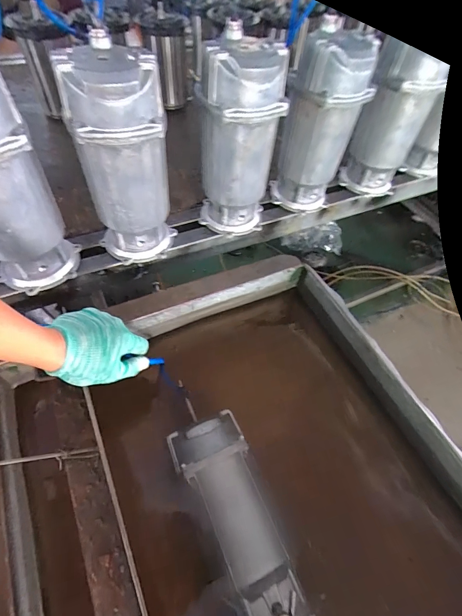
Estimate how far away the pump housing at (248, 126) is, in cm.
56.9
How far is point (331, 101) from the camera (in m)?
0.56
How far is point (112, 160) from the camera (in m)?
0.45
